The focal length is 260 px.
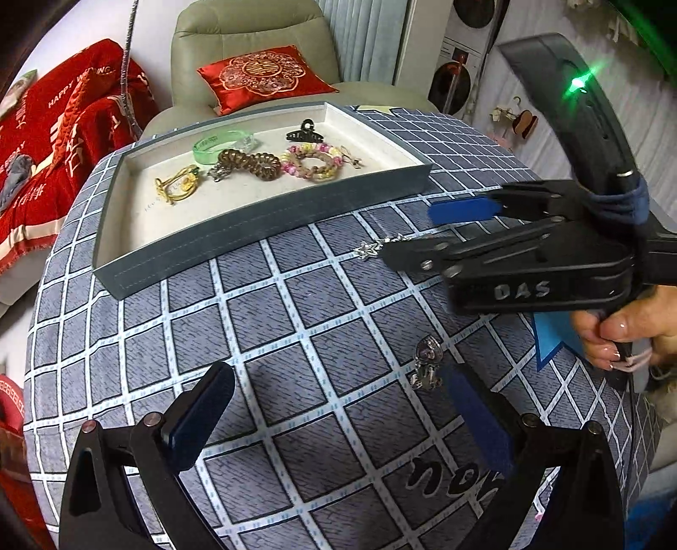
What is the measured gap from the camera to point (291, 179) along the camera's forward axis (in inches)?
8.75

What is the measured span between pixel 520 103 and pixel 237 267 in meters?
2.419

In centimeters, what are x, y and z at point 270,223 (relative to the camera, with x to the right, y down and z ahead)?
(-4.9, -4.5, 17.2)

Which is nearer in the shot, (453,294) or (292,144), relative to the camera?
(453,294)

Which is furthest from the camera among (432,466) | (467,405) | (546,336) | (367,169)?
(367,169)

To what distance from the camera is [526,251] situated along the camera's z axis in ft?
0.274

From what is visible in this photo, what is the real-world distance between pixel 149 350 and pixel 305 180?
0.618ft

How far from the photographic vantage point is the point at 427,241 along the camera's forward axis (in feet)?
0.443

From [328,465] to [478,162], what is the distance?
420 mm

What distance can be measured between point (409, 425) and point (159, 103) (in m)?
1.723

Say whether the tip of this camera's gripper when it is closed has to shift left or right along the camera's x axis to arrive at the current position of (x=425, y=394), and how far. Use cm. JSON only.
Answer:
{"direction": "right", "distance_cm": 4.7}

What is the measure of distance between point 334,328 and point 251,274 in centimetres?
6.5

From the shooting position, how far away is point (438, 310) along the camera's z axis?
0.535 feet

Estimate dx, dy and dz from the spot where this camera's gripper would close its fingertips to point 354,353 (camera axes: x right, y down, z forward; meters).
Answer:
(0.007, 0.001, 0.010)

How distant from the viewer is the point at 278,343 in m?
0.139

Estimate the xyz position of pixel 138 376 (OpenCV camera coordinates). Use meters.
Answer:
(-0.119, 0.051, 0.113)

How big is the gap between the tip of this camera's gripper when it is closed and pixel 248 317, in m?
0.059

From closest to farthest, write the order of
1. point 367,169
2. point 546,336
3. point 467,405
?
point 467,405 < point 546,336 < point 367,169

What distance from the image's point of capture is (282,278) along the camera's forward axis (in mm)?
163

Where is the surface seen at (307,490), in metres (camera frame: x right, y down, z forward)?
(-0.016, 0.095, 0.096)

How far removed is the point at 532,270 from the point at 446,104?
175.9 centimetres

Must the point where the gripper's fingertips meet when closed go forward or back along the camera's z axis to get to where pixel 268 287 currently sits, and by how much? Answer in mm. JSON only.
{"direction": "forward", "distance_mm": 28}

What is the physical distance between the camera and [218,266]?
164 mm

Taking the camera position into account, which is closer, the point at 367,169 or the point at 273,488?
the point at 273,488

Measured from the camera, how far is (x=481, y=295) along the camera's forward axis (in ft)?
0.303

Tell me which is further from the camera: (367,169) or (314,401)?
(367,169)

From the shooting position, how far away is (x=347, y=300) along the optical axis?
0.160 meters
